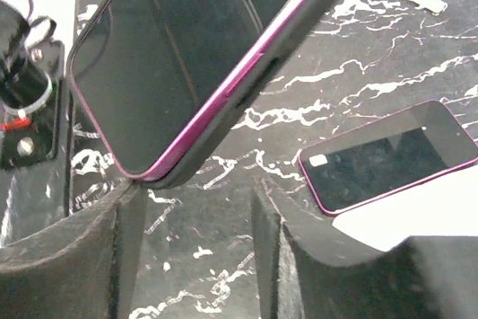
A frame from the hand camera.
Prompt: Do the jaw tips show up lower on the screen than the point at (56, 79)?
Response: Yes.

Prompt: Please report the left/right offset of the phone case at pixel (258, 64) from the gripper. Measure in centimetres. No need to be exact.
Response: Right 2 cm.

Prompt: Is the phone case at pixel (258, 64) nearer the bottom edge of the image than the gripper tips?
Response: No.

